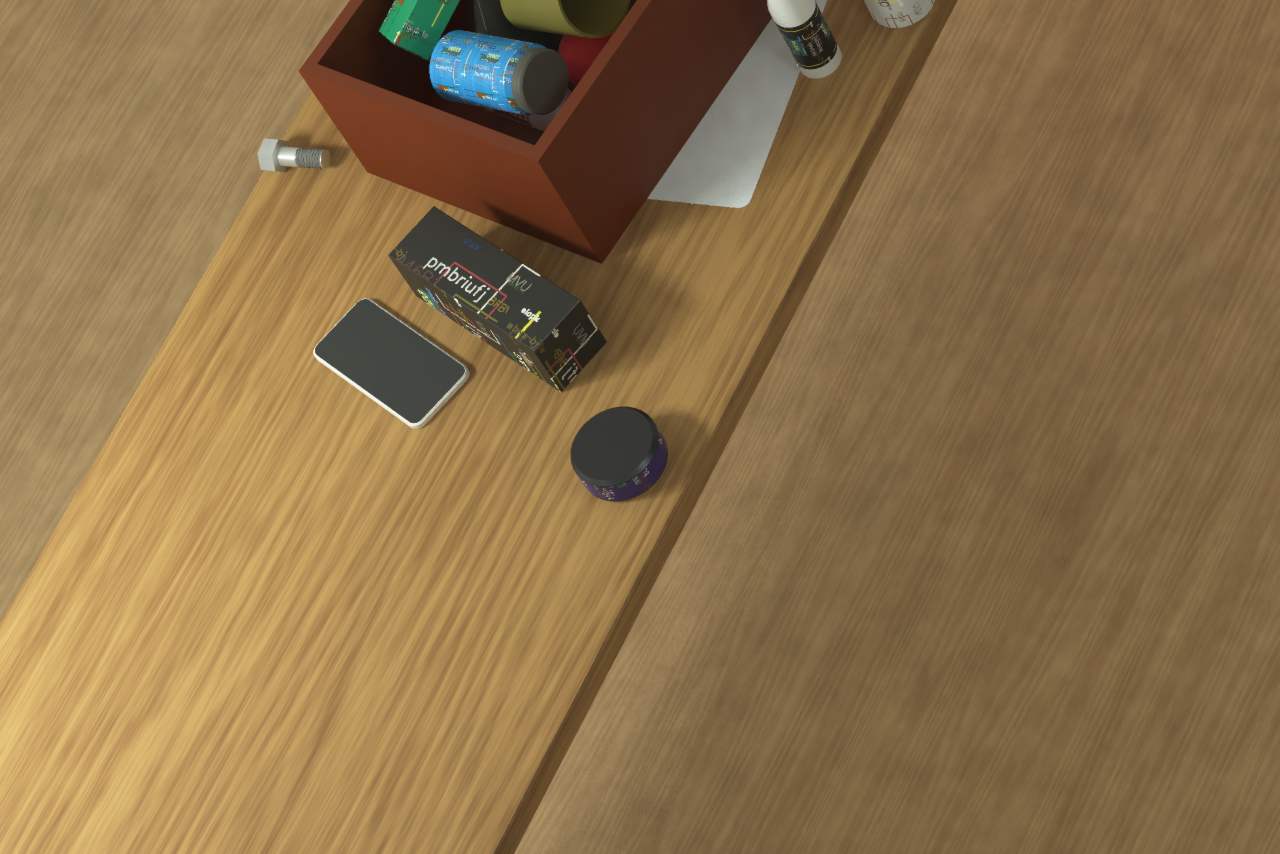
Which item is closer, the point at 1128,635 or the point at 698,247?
the point at 698,247

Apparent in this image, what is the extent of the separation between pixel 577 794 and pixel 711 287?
3.021ft

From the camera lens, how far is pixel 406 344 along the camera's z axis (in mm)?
4110

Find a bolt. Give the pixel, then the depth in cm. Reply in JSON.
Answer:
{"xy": [290, 156], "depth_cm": 426.9}

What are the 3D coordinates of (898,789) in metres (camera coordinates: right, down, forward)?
(0.277, 0.388, 4.630)

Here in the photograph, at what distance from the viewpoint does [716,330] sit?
400.2cm

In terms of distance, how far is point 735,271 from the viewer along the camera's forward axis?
403.1cm

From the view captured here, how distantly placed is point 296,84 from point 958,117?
0.904 metres

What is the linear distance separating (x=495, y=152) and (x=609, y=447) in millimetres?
301

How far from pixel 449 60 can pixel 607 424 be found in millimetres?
389

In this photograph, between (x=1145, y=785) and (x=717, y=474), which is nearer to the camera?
(x=1145, y=785)

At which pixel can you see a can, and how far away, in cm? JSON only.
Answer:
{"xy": [619, 454], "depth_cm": 392.0}

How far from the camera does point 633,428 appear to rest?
12.894ft

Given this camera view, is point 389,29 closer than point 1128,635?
Yes

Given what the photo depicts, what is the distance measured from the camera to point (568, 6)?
410.5cm

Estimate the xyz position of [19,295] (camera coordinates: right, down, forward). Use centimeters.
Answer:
(-78.2, -16.6, 545.5)

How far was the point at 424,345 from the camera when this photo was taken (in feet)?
13.458

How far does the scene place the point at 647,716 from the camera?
15.718ft

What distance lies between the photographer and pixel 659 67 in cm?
406.0
